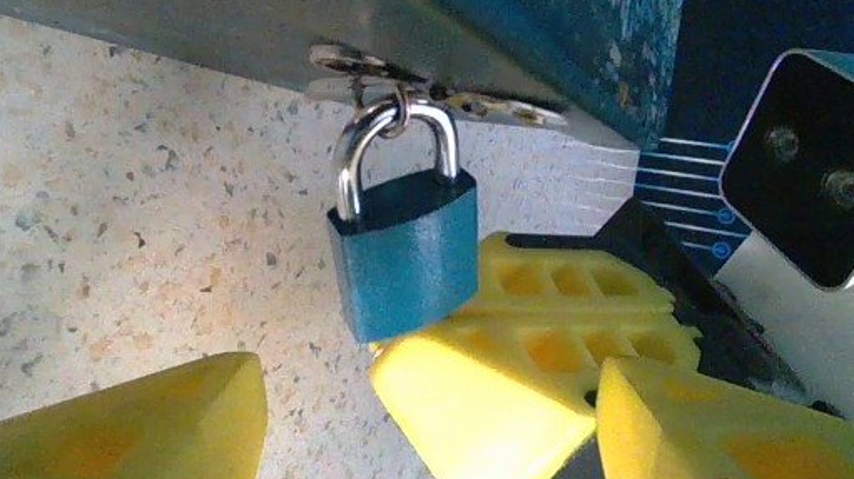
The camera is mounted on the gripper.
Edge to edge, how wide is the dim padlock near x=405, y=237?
2.5 cm
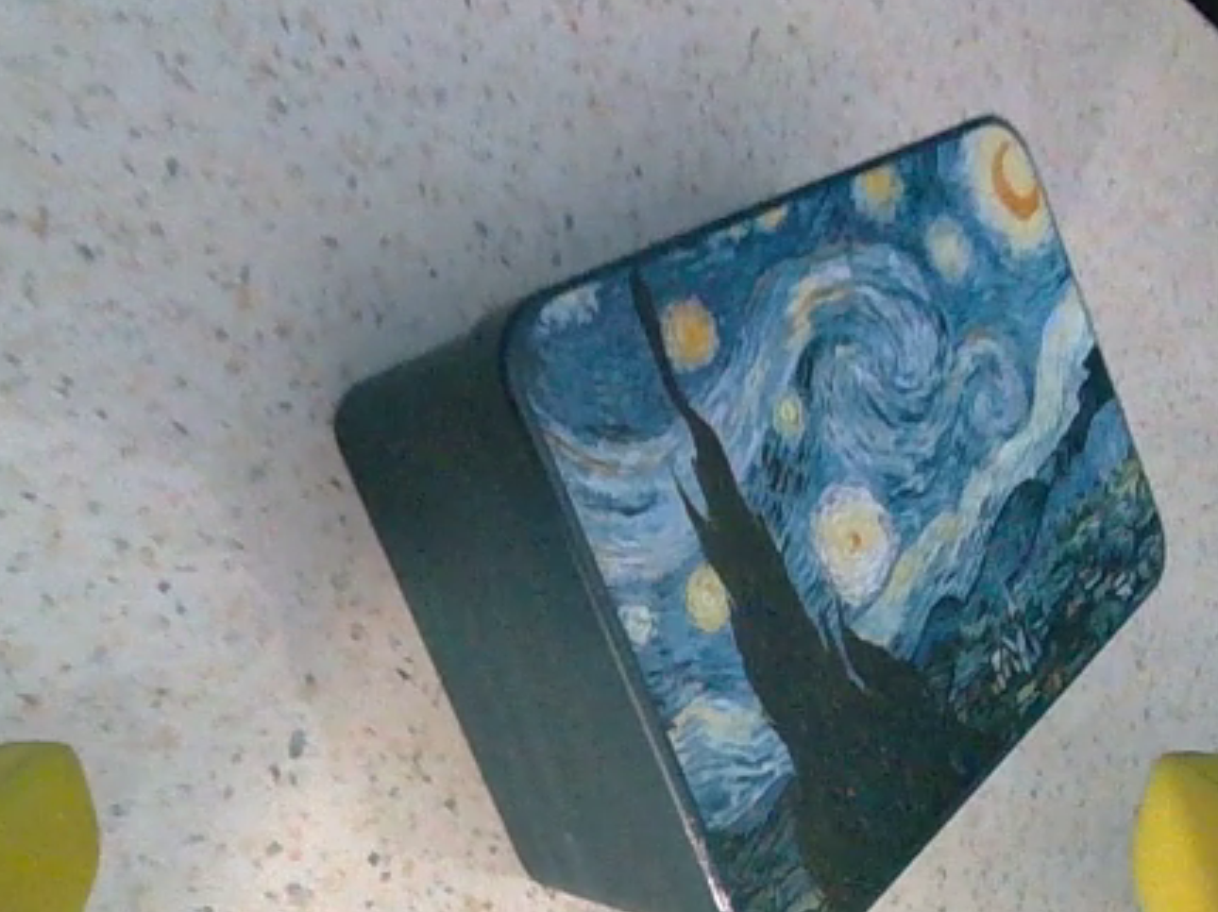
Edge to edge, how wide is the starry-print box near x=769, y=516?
12.7 cm
